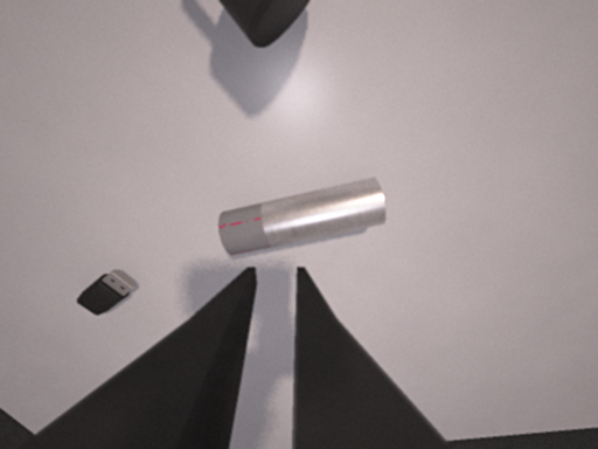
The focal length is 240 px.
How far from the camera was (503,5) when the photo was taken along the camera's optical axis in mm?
86

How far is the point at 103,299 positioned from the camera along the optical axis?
0.14 meters

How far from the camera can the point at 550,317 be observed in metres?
0.15

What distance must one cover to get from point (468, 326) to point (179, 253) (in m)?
0.18

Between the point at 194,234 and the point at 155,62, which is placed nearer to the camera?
the point at 155,62

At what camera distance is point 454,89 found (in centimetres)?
9.7

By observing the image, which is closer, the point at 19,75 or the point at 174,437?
the point at 174,437

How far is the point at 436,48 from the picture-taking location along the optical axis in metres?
0.09

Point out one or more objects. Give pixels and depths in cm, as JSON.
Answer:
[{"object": "plug", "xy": [105, 292], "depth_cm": 13.4}, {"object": "battery", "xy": [303, 216], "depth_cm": 10.0}]

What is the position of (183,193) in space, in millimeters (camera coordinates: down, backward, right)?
(-15, -117, -55)

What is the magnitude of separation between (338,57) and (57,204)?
14.6 cm

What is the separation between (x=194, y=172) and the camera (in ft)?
0.37

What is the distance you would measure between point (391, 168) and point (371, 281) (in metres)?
0.06

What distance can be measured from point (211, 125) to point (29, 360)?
21.7 centimetres

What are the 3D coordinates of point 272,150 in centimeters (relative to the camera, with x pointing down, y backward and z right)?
(-3.3, -10.8, -1.2)

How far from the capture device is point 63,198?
4.68 inches

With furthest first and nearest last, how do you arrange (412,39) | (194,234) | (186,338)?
(194,234) → (412,39) → (186,338)

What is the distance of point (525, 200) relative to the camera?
117 millimetres
